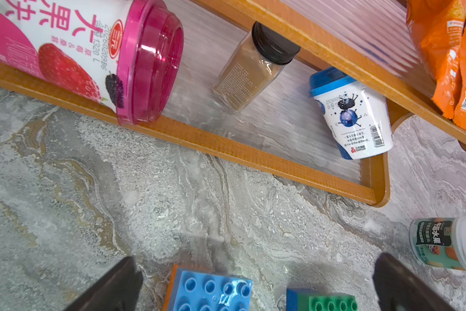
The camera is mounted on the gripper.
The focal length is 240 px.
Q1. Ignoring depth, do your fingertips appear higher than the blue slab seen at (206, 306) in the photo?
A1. yep

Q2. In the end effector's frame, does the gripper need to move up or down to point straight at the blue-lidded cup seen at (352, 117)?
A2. down

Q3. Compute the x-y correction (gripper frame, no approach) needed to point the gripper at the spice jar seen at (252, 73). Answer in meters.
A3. left 0.005 meters; up 0.030 meters

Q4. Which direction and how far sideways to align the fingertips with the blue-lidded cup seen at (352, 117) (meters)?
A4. right 0.116 meters

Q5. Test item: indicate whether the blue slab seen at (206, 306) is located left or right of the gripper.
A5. left

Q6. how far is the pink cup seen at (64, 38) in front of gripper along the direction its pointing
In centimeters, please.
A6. 10.4 centimeters

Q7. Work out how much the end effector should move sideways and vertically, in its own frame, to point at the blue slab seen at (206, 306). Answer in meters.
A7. left 0.040 meters; down 0.113 meters

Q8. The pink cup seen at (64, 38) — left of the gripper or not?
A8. yep

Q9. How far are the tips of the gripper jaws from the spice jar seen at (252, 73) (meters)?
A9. 0.157 meters

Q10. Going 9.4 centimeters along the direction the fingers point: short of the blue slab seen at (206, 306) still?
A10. nope

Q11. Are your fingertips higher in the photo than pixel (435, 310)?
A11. yep

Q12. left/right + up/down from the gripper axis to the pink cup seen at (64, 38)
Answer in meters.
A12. left 0.126 meters; up 0.065 meters

